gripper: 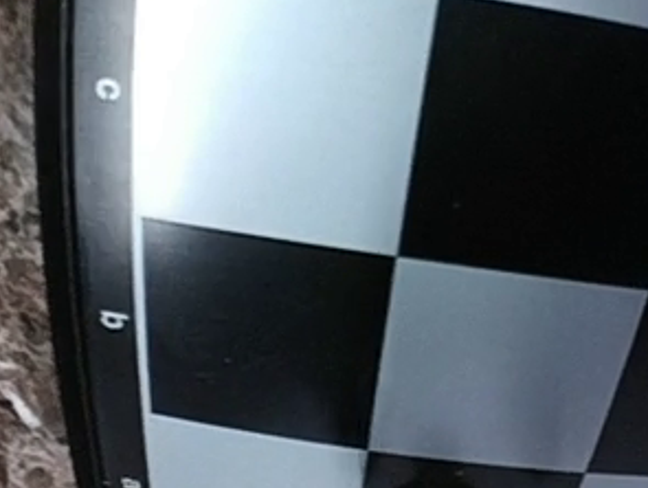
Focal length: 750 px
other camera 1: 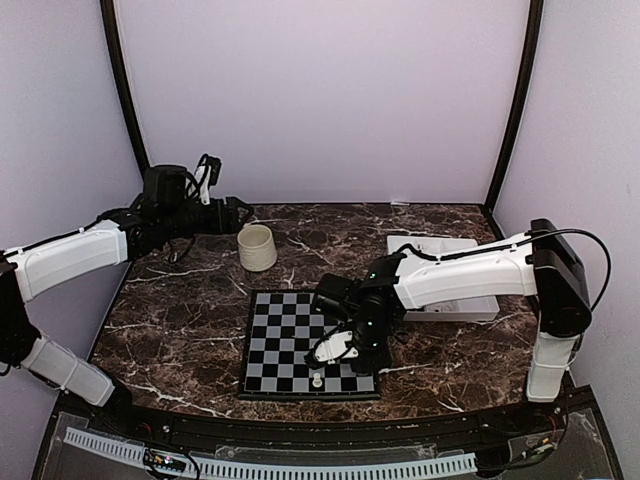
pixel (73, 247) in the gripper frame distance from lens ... 9.4 cm.
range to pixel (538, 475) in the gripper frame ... 10.2 cm.
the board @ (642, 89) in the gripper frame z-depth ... 7.5 cm.
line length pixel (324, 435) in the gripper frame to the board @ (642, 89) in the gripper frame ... 6.2 cm.
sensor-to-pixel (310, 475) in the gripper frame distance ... 10.7 cm.
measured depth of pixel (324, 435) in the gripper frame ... 10.3 cm.
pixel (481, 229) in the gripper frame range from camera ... 8.5 cm.
